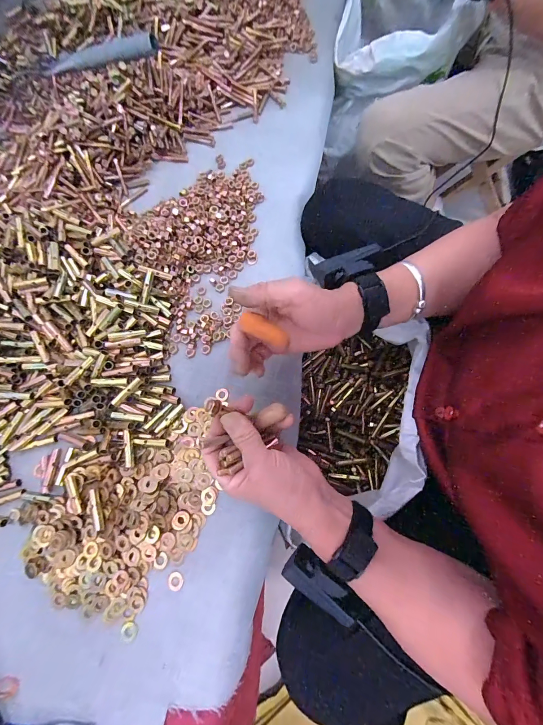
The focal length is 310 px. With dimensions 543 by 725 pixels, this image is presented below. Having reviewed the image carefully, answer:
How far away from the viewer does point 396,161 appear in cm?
54.6

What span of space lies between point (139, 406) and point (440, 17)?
970mm

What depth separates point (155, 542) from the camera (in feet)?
1.061

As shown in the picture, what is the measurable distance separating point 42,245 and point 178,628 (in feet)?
1.565

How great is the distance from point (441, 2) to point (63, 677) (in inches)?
47.11

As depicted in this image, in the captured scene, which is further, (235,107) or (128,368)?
(235,107)

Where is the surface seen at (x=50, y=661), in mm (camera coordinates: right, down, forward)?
(-216, 292, 305)

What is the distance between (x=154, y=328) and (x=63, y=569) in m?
0.281

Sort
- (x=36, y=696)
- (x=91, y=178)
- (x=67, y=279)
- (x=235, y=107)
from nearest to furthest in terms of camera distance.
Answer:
(x=36, y=696)
(x=67, y=279)
(x=91, y=178)
(x=235, y=107)

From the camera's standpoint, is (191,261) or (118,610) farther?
(191,261)

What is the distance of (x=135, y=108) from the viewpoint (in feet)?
1.561

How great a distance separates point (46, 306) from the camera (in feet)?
1.343

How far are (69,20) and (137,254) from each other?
579 millimetres

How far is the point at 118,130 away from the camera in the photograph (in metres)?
0.475

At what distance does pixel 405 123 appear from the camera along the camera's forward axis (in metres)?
0.516

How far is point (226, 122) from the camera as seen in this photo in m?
0.525

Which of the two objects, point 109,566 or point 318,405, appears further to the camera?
point 318,405

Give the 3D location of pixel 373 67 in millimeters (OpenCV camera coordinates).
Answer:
(176, -508, 537)

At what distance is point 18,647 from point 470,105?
943 millimetres

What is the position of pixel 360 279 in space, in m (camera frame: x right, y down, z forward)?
(0.091, -0.085, 0.320)

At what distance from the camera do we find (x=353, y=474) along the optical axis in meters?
0.480

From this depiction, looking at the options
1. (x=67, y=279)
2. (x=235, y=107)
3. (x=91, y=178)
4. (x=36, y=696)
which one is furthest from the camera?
(x=235, y=107)

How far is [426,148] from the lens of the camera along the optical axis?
0.537m
